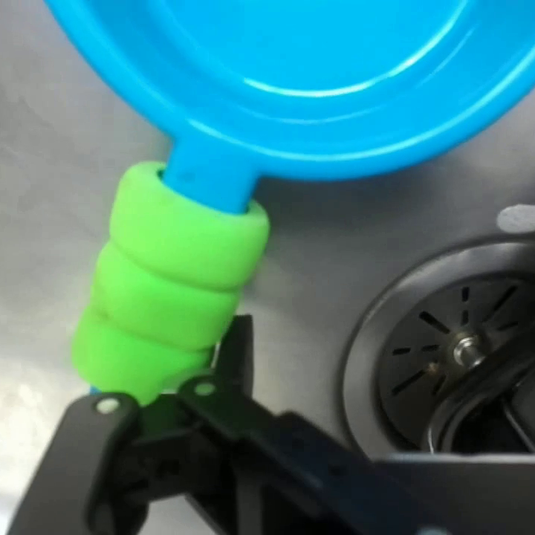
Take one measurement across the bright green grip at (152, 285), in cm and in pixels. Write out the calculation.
Actual size ≈ 3.5 cm
Opposite edges: (97, 262), (231, 318)
Apparent size = √((231 − 97)² + (318 − 262)²) = 145 px
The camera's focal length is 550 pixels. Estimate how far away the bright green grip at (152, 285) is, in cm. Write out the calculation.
Depth = focal length × actual size ÷ apparent size = 550 × 3.5 ÷ 145 = 13.3 cm
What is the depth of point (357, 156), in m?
0.116
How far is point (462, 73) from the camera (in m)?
0.124
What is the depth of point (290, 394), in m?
0.190
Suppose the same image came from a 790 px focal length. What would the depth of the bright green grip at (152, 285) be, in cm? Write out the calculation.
Depth = focal length × actual size ÷ apparent size = 790 × 3.5 ÷ 145 = 19.1 cm
